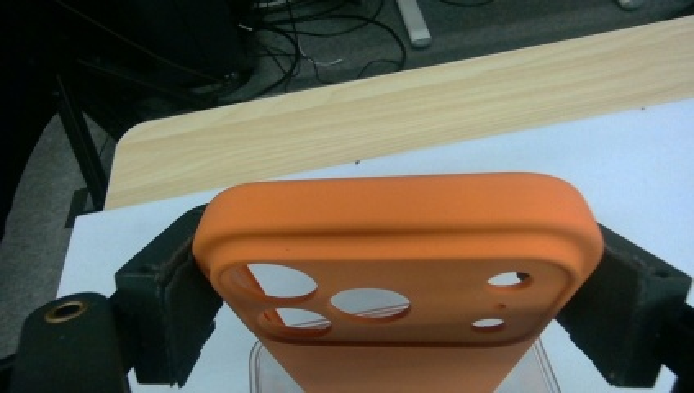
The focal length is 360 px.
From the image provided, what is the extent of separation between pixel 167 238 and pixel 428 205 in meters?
0.055

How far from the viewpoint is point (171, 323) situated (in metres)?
0.067

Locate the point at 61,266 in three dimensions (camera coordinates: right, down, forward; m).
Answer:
(-0.833, 0.202, 1.027)

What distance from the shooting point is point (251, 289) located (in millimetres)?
78

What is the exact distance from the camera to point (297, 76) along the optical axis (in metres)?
1.261

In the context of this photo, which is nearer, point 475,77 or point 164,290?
point 164,290

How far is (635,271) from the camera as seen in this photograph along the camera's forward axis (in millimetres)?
63

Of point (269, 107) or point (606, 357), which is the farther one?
point (269, 107)

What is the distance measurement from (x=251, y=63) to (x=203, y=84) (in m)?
0.181

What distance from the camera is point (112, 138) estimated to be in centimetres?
116.2

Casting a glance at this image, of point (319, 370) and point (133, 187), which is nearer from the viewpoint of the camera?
point (319, 370)

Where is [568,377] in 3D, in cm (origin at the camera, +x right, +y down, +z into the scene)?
(11.0, 9.0, 17.5)

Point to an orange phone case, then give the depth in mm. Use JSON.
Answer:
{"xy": [393, 221], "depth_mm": 59}

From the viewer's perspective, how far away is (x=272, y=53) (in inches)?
52.15

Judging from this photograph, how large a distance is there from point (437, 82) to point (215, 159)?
0.651ft

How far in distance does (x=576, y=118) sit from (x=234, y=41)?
1.106m

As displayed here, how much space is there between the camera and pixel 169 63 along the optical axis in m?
1.124

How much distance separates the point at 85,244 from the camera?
24.4cm
